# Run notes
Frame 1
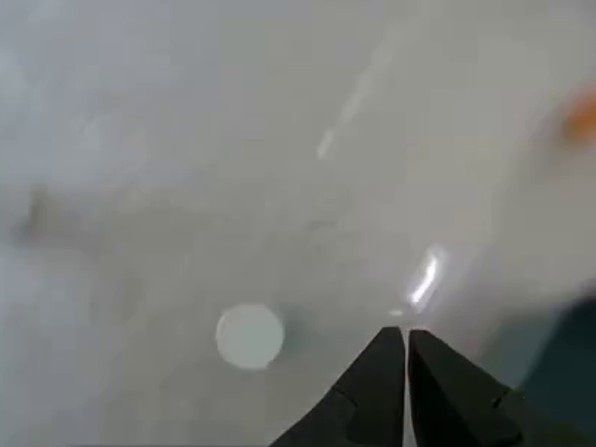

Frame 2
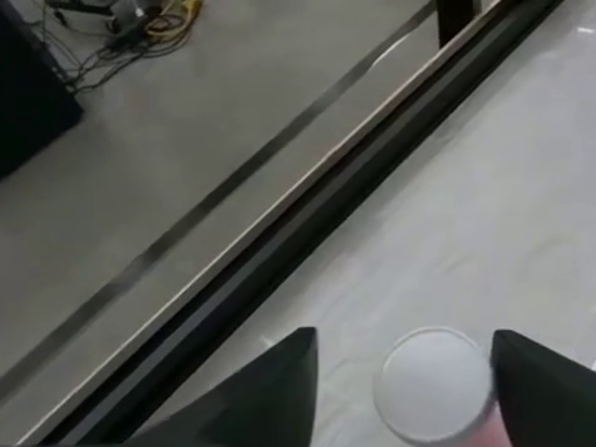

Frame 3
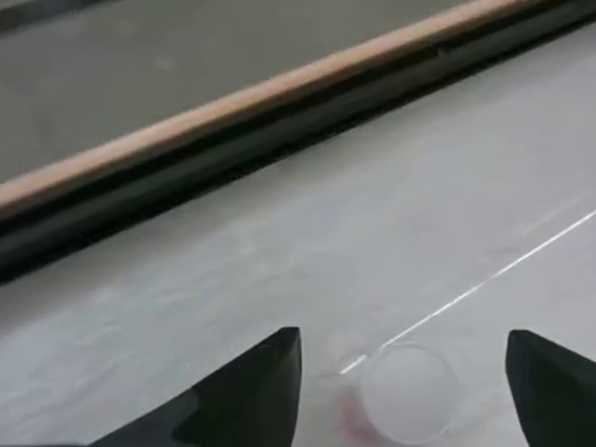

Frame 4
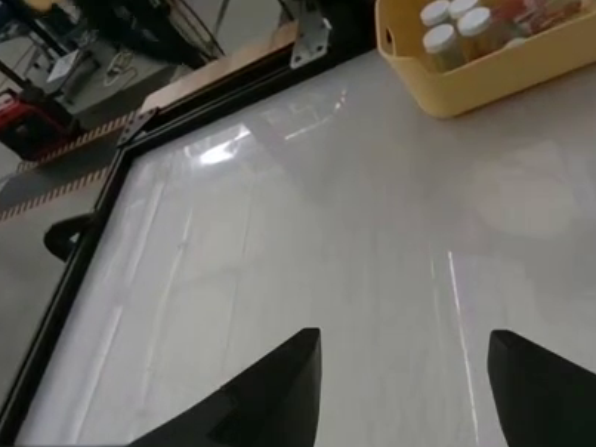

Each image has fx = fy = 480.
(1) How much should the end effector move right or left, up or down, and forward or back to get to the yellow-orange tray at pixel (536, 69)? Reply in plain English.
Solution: To land the fingertips on the yellow-orange tray at pixel (536, 69), translate the gripper 12.5 centimeters to the right, 7.3 centimeters up and 31.0 centimeters forward.
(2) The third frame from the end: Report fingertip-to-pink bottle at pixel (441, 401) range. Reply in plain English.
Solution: The separation between the fingertips and the pink bottle at pixel (441, 401) measures 1.4 centimeters.
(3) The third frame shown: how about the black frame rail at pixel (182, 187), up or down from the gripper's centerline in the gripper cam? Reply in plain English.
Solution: To face the black frame rail at pixel (182, 187) head-on, the arm should shift in its camera frame up.
